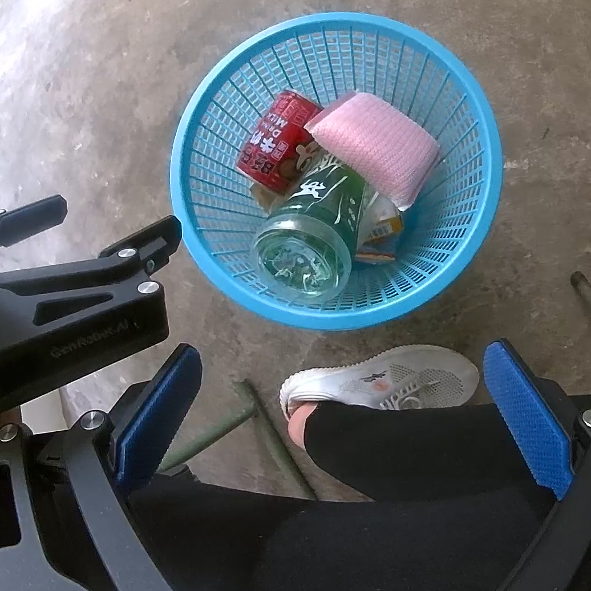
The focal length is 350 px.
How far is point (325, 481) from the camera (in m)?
0.434
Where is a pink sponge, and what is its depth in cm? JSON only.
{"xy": [377, 146], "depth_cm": 27.6}
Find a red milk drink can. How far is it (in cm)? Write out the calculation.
Location: (275, 150)
Edges: (256, 183), (306, 98)
Apparent span = √((306 − 256)² + (183 − 98)²) = 99 px
Actual span ≈ 8.7 cm
Distance = focal length × actual span ÷ apparent span = 350 × 8.7 ÷ 99 = 30.8 cm
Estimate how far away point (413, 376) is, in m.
0.394
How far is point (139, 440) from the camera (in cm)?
6.9
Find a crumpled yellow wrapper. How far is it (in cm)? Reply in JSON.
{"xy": [384, 227], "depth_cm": 34.5}
